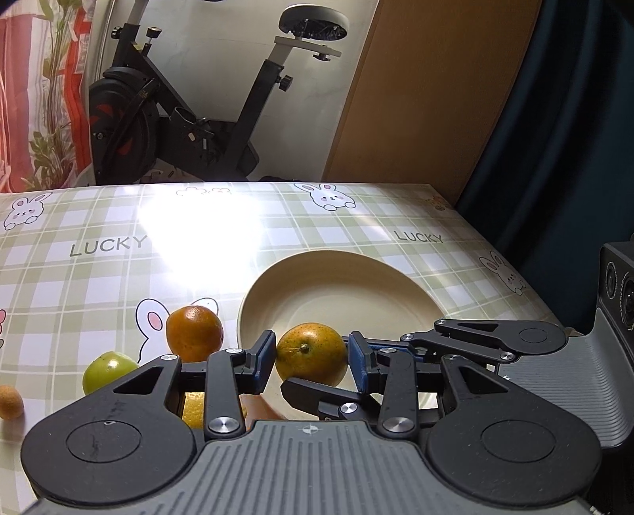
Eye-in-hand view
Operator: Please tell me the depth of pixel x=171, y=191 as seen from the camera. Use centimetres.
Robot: That's 35.8 centimetres.
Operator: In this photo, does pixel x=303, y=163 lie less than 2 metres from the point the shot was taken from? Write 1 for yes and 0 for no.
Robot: 1
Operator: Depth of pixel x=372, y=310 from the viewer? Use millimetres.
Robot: Somewhere near 281 millimetres.
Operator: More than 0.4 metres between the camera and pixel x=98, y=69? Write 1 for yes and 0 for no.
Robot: 1
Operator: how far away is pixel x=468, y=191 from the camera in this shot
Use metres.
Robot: About 0.587 metres from the camera.
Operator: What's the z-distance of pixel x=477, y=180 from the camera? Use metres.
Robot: About 0.558 metres.
